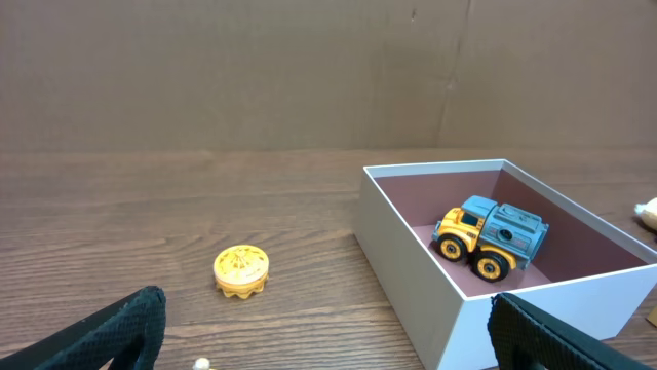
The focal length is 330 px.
(1) Which is smaller in real life, the truck or the yellow round toy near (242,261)?
Solution: the yellow round toy
(2) Judging by the photo, is the truck more to the left or more to the right than the yellow round toy?
Solution: right
